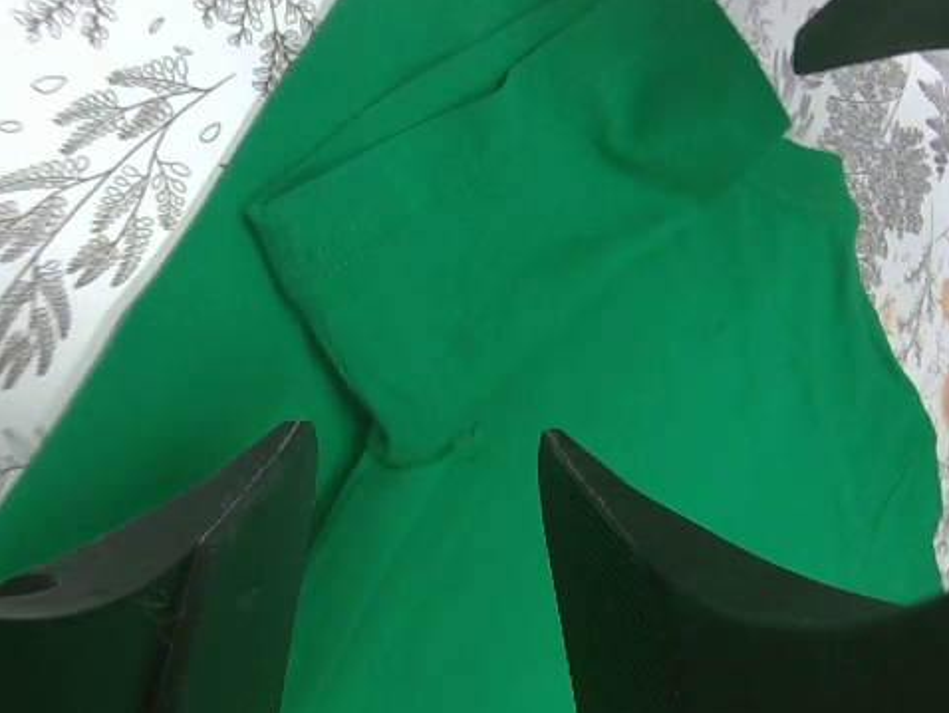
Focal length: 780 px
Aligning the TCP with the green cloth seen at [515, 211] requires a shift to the right.
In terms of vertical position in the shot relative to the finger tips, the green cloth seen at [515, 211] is further up.
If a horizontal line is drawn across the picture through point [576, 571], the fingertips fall above it.
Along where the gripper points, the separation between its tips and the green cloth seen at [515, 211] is 0.099 m.
